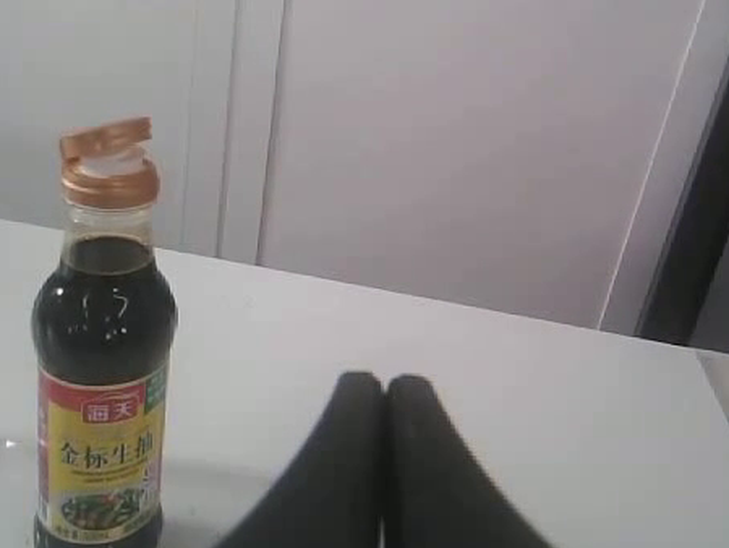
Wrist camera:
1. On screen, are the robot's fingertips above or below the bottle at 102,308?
The robot's fingertips appear below the bottle at 102,308 in the image.
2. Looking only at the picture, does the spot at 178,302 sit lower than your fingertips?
No.
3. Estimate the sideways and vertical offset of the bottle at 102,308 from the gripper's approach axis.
Move the gripper 12.4 centimetres to the left and 9.2 centimetres down.
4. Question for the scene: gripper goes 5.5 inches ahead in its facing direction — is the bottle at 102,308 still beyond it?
yes
